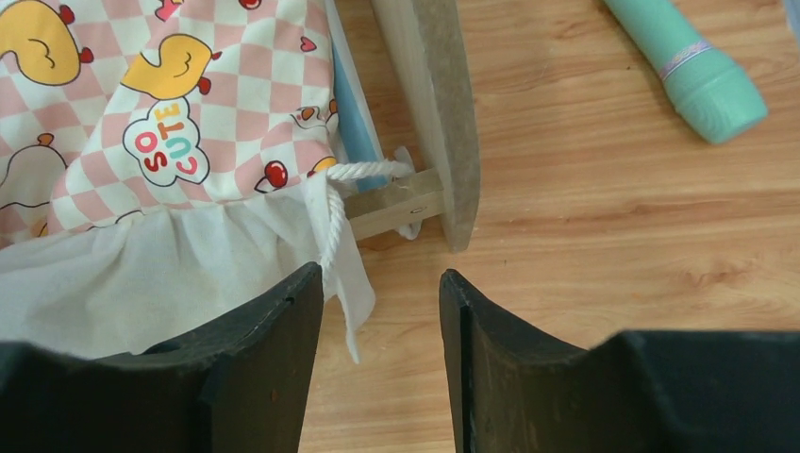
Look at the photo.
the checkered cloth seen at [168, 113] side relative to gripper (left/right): left
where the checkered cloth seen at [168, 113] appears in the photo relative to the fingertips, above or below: above
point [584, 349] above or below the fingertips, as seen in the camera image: below
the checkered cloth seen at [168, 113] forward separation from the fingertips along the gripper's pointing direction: 0.080 meters
